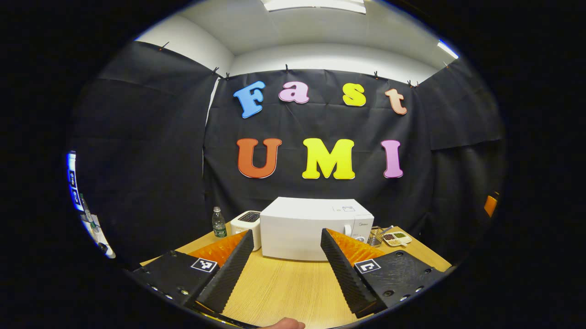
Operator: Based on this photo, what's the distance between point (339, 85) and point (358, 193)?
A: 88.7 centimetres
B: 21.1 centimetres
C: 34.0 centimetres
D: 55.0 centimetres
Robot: A
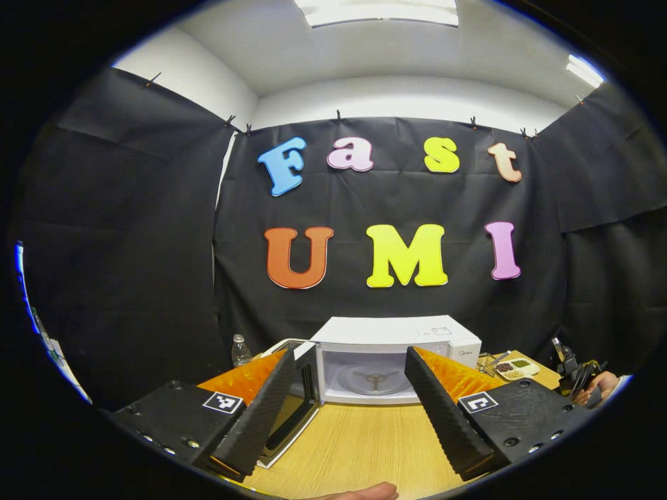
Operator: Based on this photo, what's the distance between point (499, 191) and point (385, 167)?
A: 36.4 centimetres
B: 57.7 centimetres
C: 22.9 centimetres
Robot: B
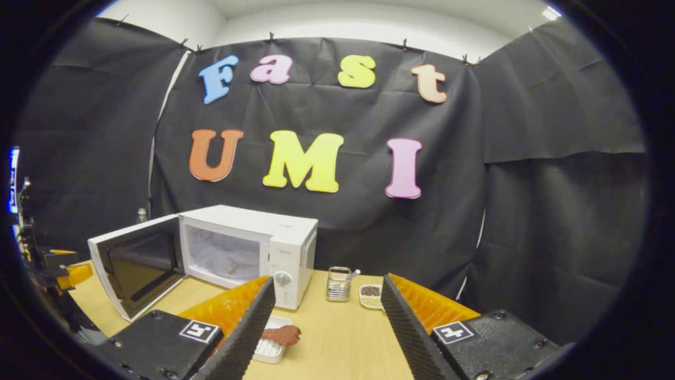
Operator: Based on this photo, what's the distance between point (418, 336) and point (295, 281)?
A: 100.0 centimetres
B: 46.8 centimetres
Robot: B
